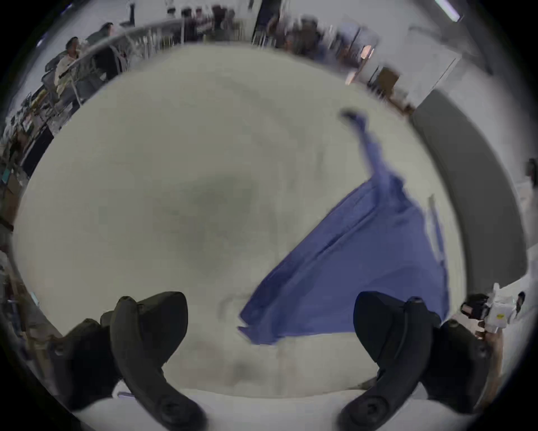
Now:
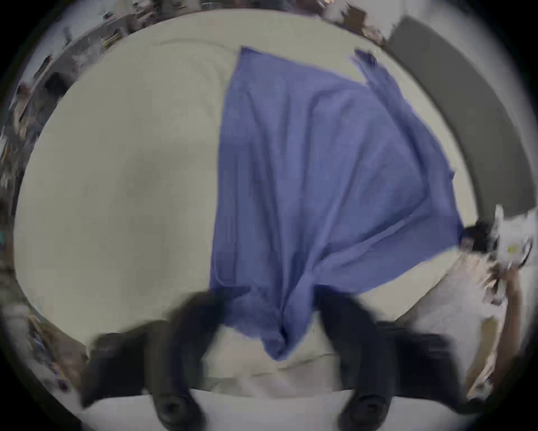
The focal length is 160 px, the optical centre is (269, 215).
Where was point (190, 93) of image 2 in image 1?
[251, 185]
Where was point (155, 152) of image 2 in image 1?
[221, 243]
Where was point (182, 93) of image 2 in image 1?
[244, 181]
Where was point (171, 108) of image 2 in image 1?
[234, 198]
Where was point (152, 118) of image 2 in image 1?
[216, 201]
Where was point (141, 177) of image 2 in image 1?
[208, 262]
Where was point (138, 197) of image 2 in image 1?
[204, 278]
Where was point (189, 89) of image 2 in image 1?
[250, 179]
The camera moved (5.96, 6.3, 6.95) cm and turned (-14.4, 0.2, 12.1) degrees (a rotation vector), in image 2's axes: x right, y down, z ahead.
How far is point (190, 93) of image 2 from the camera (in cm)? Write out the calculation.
In image 1: (251, 185)
Lens distortion: too large to triangulate
Depth ≈ 15.2 cm
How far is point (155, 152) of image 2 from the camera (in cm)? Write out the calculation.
In image 1: (221, 243)
Lens distortion: too large to triangulate
Depth ≈ 13.0 cm
